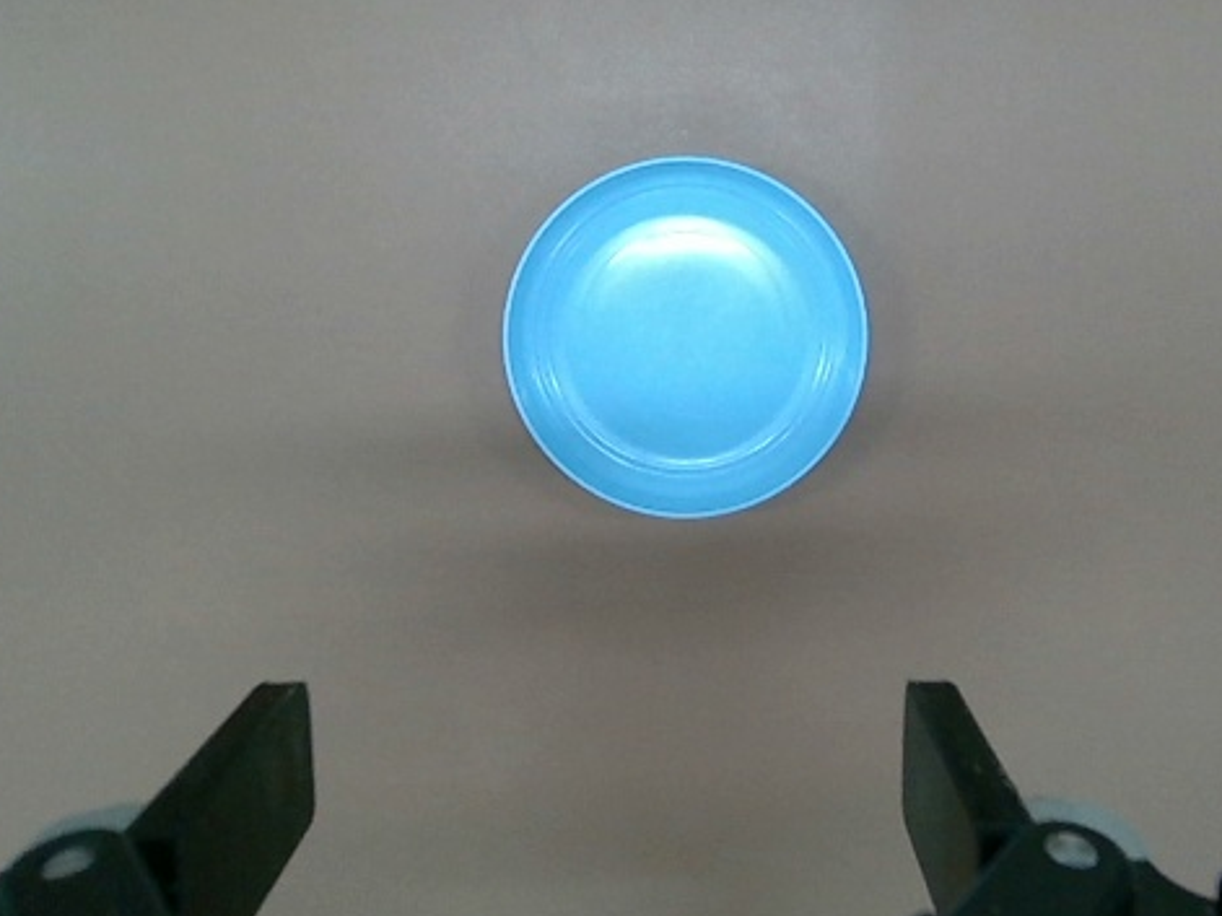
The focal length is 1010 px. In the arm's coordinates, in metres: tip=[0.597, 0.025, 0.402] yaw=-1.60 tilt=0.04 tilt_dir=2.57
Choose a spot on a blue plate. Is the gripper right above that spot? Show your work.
Blue plate: pixel (686, 341)
Where the gripper would land: (671, 347)
Offset right in the image ≈ 0.009 m
Offset up in the image ≈ 0.003 m
Image right, in the arm's axes = (cos(yaw), sin(yaw)) = (cos(-1.60), sin(-1.60)) = (-0.029, -1.000)
Image up, in the arm's axes = (-sin(yaw), cos(yaw)) = (1.000, -0.029)
Move = offset right × image right + offset up × image up = 0.009 × (-0.029, -1.000) + 0.003 × (1.000, -0.029) = (0.003, -0.009) m
New position = tip + move = (0.597, 0.025) + (0.003, -0.009) = (0.600, 0.016) m
Distance to move = √(0.003² + (-0.009)²) = 0.009 m
Lined up (within 0.02 m)? 0.009 < 0.02, so yes
